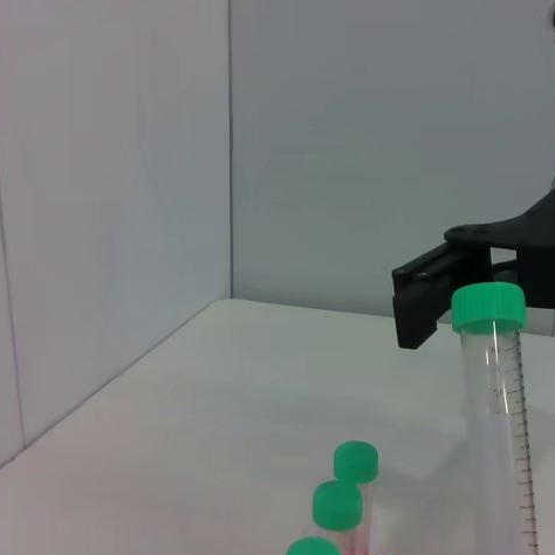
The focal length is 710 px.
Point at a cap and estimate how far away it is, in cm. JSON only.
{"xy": [338, 502], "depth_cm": 29.0}
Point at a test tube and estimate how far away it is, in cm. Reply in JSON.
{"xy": [357, 457], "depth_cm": 32.4}
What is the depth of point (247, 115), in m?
0.831
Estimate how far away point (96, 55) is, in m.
0.560
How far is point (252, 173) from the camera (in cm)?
85.1
